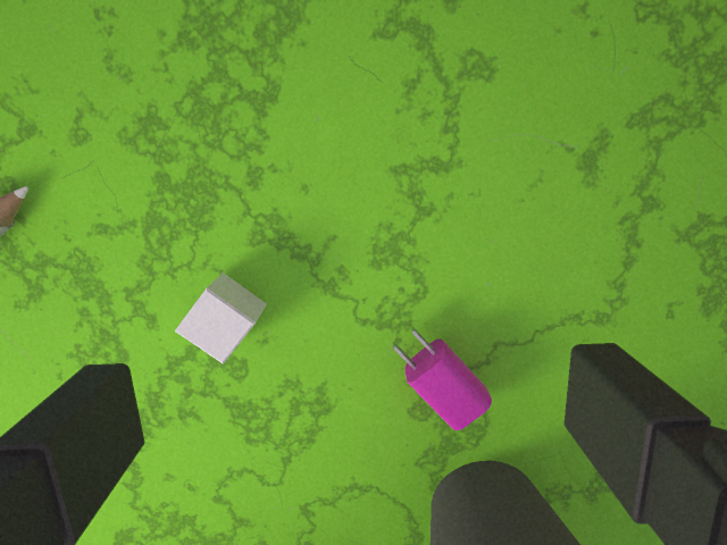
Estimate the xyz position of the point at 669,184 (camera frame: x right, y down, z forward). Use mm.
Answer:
(152, -44, 227)

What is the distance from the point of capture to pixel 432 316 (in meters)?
0.246

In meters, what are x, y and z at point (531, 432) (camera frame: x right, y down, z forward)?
(0.097, 0.092, 0.265)

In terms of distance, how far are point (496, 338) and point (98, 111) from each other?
0.755ft

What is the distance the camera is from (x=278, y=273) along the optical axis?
0.239 m

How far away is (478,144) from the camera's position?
0.221m

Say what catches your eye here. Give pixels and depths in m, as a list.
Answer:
- block [222,318]: 0.216 m
- plug [445,383]: 0.229 m

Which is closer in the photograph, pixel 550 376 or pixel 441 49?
pixel 441 49

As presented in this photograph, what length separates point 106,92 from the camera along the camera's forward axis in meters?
0.215

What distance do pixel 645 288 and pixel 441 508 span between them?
0.161 metres

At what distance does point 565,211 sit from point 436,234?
6.5 cm

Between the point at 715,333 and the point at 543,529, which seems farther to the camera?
the point at 715,333

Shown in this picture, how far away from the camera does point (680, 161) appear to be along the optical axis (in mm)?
224

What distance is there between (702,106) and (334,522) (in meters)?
0.301

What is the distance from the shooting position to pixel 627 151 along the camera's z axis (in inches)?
8.76

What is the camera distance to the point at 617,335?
9.79 inches

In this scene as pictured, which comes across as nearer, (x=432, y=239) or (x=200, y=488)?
(x=432, y=239)

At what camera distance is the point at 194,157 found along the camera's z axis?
0.223m
